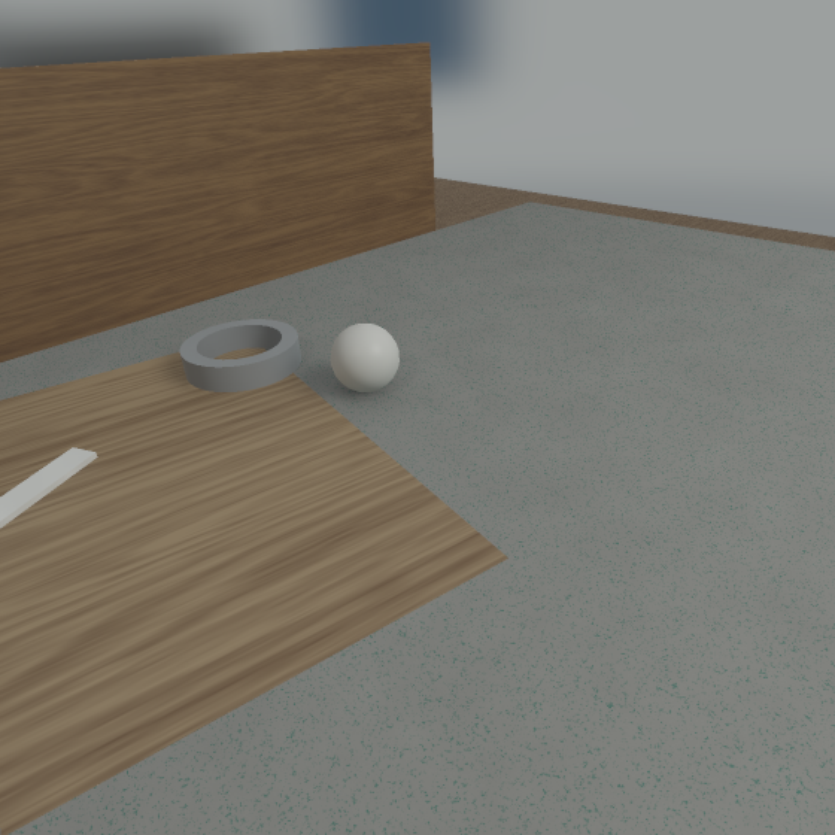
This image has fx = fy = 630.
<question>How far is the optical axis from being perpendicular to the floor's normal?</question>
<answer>roughly 31 deg</answer>
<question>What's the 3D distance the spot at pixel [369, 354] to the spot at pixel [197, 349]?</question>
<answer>roughly 178mm</answer>
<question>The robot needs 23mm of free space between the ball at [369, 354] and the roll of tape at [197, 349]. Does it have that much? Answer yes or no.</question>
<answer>yes</answer>
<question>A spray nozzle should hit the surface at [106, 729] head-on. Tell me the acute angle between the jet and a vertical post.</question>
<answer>roughly 0 deg</answer>
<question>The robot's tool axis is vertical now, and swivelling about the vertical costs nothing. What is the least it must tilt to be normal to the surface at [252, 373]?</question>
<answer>roughly 90 deg</answer>
